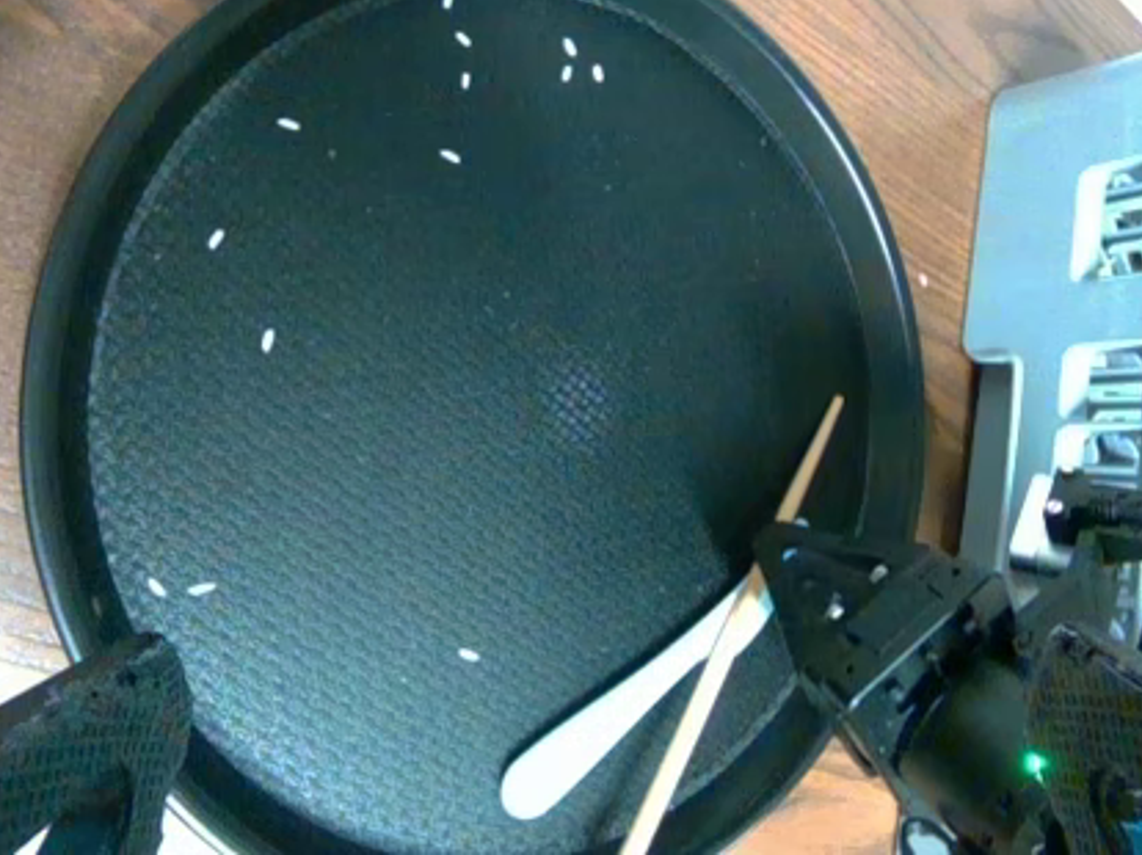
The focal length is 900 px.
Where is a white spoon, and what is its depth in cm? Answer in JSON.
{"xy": [569, 748], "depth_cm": 32.6}
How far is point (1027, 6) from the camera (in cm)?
54.0
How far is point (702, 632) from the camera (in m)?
0.362
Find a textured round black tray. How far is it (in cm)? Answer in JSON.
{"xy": [473, 299], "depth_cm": 32.2}
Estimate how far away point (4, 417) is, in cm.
24.5
